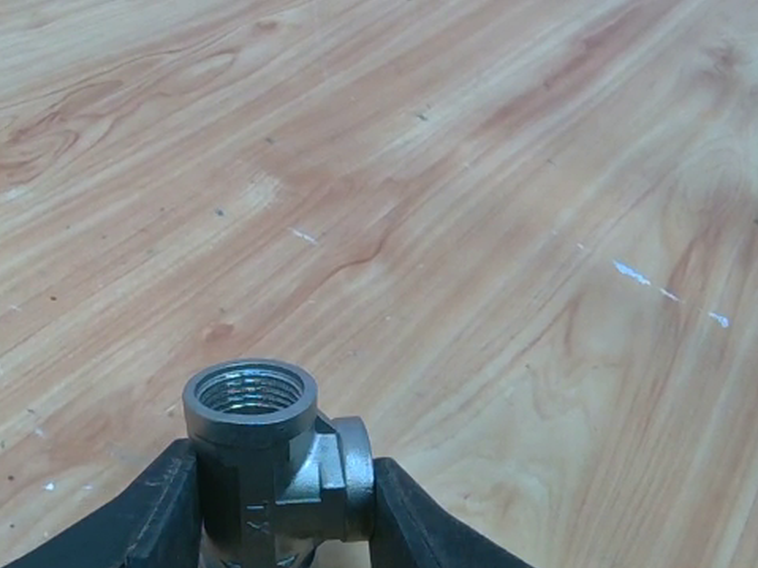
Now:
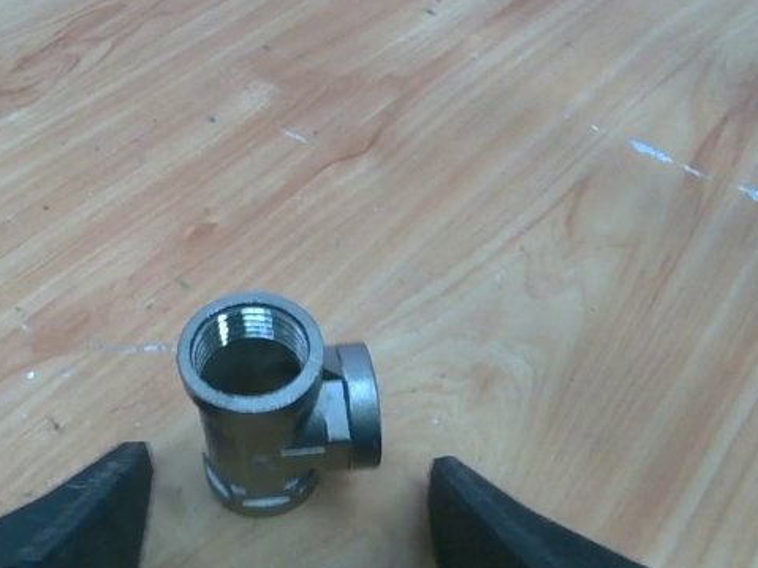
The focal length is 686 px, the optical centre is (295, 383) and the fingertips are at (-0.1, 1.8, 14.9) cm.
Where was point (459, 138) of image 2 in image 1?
[460, 248]
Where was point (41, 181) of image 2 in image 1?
[47, 268]
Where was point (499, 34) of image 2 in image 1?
[487, 145]
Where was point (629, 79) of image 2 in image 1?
[606, 200]
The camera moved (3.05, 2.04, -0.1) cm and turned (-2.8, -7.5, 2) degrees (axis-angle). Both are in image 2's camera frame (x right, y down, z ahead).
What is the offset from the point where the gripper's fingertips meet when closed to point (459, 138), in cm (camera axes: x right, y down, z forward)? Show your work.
Match in image 1: (460, 248)
Lens distortion: small
With the camera's turn undone = (460, 248) rotated by (2.8, 7.5, -2) degrees = (555, 199)
Shift in x = 555 - 459 = 96 px
Pixels from centre = 555 - 295 = 260 px
Depth = (focal length * move right - pixels from centre * move ahead) / shift = (686 * 3.05 - 260 * (-0.1)) / 96 = (2092.3 - (-26)) / 96 = 2118.3 / 96 = 22.1 cm
Right of the camera = (x - centre x) * depth / focal length = (459 - 295) * 22.1 / 686 = 5.3 cm
Down from the camera = (y - centre y) * depth / focal length = (138 - 383) * 22.1 / 686 = -7.9 cm
From the fingertips = (right, down, depth) - fingertips = (5.3, -7.9, 22.1) - (-0.1, 1.8, 14.9) = (5.4, -9.7, 7.2) cm
Between the fingers? no
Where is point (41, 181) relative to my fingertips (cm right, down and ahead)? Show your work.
Match in image 1: (47, 268)
Lens distortion: small
With the camera's turn undone = (47, 268) rotated by (2.8, 7.5, -2) degrees = (138, 245)
Shift in x = 138 - 41 = 97 px
Pixels from centre = 138 - 295 = -157 px
Depth = (focal length * move right - pixels from centre * move ahead) / shift = (686 * 3.05 - (-157) * (-0.1)) / 97 = (2092.3 - 15.7) / 97 = 2076.6 / 97 = 21.4 cm
Right of the camera = (x - centre x) * depth / focal length = (41 - 295) * 21.4 / 686 = -7.9 cm
Down from the camera = (y - centre y) * depth / focal length = (181 - 383) * 21.4 / 686 = -6.3 cm
From the fingertips = (right, down, depth) - fingertips = (-7.9, -6.3, 21.4) - (-0.1, 1.8, 14.9) = (-7.8, -8.1, 6.5) cm
Between the fingers? no
